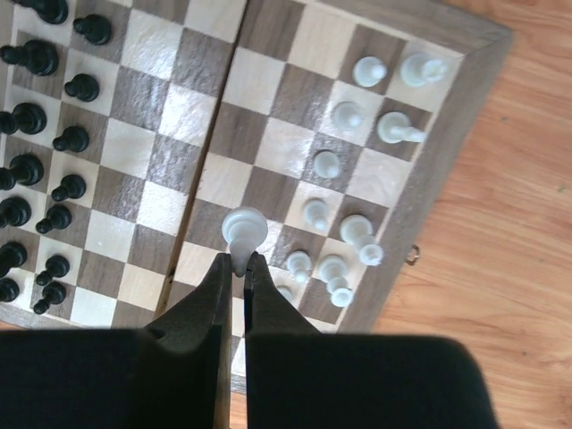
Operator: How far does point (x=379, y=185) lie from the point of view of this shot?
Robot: About 0.241 m from the camera.
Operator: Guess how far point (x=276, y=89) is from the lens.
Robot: It's 0.218 m away.
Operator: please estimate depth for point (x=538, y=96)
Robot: It's 0.251 m away.
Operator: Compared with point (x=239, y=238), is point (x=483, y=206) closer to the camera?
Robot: No
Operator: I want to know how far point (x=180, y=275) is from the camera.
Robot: Point (x=180, y=275) sits about 0.256 m away.
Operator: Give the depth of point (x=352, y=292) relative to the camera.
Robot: About 0.265 m.
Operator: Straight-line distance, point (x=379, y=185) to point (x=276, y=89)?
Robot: Somewhere around 0.085 m.
